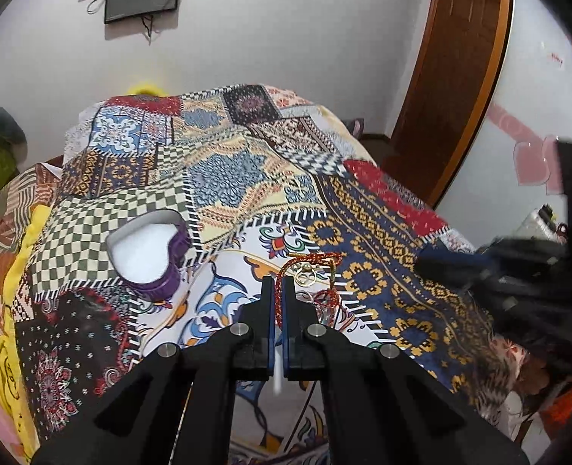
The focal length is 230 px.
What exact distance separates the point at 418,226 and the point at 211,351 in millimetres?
314

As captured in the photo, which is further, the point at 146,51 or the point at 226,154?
the point at 146,51

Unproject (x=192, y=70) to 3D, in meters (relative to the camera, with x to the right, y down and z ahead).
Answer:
(-0.519, -0.907, 1.002)

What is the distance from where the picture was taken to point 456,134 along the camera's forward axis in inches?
50.67

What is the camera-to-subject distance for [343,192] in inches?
13.26

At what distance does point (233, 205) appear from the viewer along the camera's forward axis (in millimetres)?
291

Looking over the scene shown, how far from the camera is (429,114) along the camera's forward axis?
147.1 cm

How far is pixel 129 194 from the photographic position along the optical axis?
0.305m

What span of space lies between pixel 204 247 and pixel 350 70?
5.784ft

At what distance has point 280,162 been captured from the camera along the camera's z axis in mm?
333

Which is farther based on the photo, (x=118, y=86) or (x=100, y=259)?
(x=118, y=86)

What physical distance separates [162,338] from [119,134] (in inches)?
18.49

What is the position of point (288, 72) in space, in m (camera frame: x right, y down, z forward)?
(0.021, -1.027, 1.257)

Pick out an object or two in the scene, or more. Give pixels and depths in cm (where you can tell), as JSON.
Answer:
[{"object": "gold ring", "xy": [304, 276]}, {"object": "red beaded bracelet", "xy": [279, 295]}, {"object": "patchwork bedspread", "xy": [241, 177], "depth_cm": 32.7}, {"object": "purple heart-shaped box", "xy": [150, 253], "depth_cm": 21.2}]

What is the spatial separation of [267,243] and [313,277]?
0.180 ft

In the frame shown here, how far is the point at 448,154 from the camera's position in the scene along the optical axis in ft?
4.600

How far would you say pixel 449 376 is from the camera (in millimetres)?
114

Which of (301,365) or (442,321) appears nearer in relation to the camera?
(301,365)
